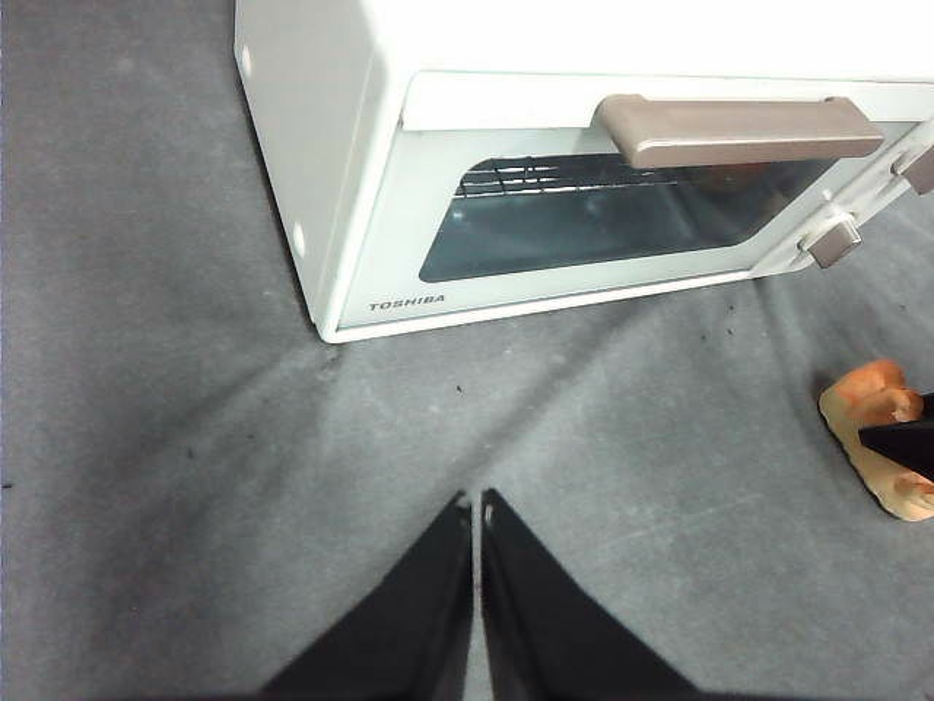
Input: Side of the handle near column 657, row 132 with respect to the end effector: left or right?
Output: Easy: right.
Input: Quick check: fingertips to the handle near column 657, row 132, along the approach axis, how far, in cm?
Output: 13.8 cm ahead.
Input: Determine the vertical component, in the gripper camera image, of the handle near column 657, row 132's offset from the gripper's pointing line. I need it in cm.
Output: A correction of 6.1 cm up.
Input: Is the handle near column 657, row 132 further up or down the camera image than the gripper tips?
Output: In the camera image, the handle near column 657, row 132 appears further up.
